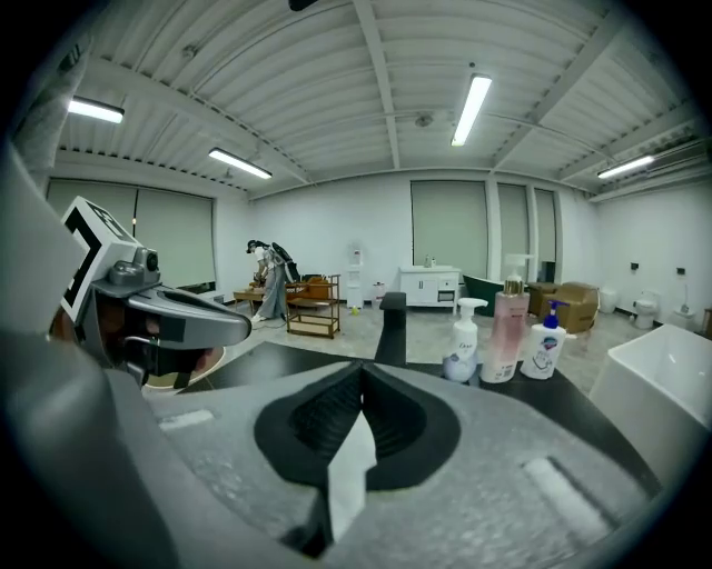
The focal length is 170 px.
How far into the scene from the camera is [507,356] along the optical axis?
0.801 ft

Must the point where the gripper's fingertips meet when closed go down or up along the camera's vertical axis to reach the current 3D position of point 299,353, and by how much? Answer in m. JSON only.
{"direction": "down", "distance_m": 0.147}

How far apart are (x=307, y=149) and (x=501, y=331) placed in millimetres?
3294

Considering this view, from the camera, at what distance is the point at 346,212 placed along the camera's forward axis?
3371 mm

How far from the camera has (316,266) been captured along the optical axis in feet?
12.02

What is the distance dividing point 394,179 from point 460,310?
2.83 meters

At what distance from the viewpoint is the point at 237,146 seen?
72.97 inches

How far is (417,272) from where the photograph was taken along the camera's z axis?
107.38 inches

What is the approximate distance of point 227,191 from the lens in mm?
3150

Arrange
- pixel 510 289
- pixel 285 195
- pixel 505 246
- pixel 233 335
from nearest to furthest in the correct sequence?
pixel 233 335 → pixel 510 289 → pixel 505 246 → pixel 285 195

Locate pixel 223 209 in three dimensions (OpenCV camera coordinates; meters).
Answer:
(-3.223, -1.634, 3.147)

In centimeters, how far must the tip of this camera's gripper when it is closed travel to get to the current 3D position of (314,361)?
33.5

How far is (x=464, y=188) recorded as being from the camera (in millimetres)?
2864

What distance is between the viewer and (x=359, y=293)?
10.537 ft

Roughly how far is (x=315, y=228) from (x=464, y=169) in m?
3.35

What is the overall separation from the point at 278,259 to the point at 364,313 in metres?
1.71

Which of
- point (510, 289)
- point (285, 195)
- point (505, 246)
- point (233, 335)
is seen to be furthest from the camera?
point (285, 195)

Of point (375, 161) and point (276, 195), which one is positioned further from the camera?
point (276, 195)

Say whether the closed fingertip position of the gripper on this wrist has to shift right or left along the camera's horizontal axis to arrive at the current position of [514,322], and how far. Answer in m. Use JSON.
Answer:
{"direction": "right", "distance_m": 0.284}

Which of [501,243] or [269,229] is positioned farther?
[269,229]

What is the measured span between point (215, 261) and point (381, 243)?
3.75m

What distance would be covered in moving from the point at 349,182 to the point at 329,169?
504 mm

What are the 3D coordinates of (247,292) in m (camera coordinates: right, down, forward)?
(-2.058, 0.250, 2.734)

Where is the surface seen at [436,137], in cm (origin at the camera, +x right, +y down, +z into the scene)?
(117.3, -220.0, 202.7)

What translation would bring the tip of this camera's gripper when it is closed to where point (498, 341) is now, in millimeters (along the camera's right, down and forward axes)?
(268, 66, 150)

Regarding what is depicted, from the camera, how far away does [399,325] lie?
29.8 centimetres
